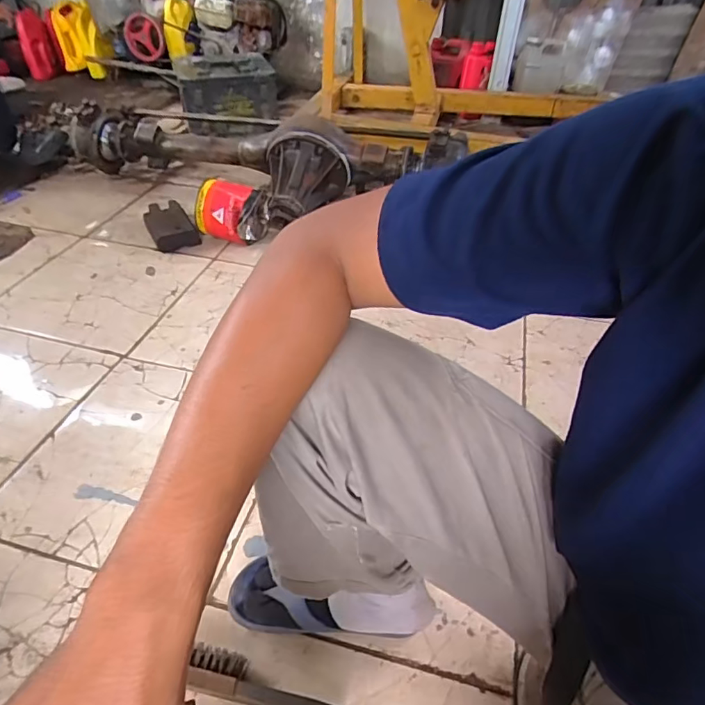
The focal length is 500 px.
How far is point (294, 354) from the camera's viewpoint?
0.278 m

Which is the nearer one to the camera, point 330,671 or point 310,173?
point 330,671

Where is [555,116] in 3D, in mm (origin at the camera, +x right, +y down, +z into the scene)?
(800, -932, 1958)

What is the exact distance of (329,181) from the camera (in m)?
1.499

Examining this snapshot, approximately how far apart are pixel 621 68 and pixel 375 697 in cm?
235.0

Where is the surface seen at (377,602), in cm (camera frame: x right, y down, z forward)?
(2.8, 27.4, 54.3)

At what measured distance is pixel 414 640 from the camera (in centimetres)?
62.9

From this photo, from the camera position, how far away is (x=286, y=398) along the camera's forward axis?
0.906 feet

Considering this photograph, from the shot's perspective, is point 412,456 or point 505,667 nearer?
point 412,456

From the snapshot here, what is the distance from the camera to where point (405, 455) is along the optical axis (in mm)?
345

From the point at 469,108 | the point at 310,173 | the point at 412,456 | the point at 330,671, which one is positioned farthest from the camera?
the point at 469,108

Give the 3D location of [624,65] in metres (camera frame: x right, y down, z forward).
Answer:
(1.090, -1.154, 1.989)

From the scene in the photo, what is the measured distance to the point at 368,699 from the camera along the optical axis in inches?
22.98

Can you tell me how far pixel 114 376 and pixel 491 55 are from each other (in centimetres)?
194.0

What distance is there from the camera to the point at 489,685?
0.594 metres

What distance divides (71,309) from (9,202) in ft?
2.238

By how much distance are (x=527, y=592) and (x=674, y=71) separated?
2291 millimetres

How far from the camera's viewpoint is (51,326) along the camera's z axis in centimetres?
112.5

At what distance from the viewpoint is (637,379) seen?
0.837 ft

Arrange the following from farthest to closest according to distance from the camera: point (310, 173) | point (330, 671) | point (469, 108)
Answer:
point (469, 108) → point (310, 173) → point (330, 671)

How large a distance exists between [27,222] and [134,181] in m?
0.403

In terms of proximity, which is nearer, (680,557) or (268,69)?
(680,557)

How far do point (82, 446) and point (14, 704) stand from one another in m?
0.730
